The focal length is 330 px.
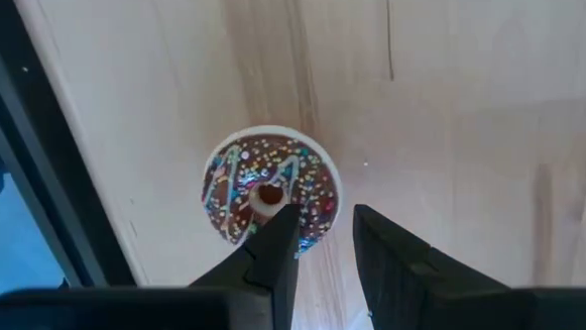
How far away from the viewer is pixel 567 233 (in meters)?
0.132

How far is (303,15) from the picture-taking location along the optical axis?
10.6 cm

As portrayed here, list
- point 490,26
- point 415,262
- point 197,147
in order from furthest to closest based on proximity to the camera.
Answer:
point 197,147, point 490,26, point 415,262

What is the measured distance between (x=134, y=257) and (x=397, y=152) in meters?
0.129

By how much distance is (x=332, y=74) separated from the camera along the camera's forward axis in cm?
11.3

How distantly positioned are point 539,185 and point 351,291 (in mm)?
91

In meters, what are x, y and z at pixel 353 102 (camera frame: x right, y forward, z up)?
(0.022, 0.117, 0.022)

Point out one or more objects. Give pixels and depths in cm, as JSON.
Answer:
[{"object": "sprinkled donut", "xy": [243, 170], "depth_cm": 10.2}]

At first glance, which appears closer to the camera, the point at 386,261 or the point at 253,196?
the point at 386,261

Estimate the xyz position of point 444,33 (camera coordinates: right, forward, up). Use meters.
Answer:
(0.049, 0.104, 0.043)

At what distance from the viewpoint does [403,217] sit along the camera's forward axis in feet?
0.445

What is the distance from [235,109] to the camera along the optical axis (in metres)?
0.118

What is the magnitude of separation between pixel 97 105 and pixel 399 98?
0.113 metres

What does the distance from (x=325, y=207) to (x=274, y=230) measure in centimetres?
2.8

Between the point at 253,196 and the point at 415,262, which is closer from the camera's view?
the point at 415,262

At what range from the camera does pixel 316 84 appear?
0.376 feet

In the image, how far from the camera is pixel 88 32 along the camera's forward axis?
0.114m

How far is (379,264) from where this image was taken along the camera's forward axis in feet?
0.273
